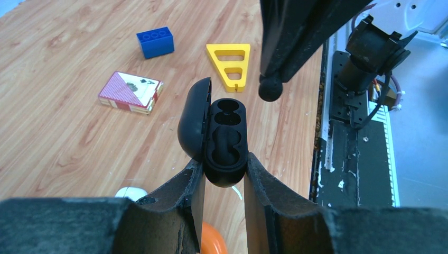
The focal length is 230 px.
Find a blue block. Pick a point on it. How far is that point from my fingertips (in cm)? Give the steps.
Where the fingertips would meet: at (225, 156), depth ≈ 14.9 cm
Blue block: at (155, 42), depth ≈ 44.3 cm
Ahead = object depth - fingertip depth = 44.3 - 14.9 = 29.4 cm
Right of the fingertips ≈ -14.1 cm
Down from the fingertips ≈ -18.7 cm
Total distance = √(ahead² + right² + down²) = √(29.4² + (-14.1)² + (-18.7)²) = 37.6 cm
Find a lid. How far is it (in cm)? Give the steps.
Pixel: (192, 119)
Edges: (181, 115), (206, 120)
Size in pixels = √((206 - 181)² + (120 - 115)²) = 25 px
Real size ≈ 1.3 cm
Depth = focal length × real size / size in pixels = 230 × 1.3 / 25 = 12.0 cm
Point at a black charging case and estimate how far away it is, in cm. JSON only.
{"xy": [226, 138], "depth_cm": 12.4}
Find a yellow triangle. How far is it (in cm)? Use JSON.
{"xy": [231, 64], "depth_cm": 46.2}
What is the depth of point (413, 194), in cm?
36.1
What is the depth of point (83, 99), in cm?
40.3
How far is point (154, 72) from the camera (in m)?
0.453
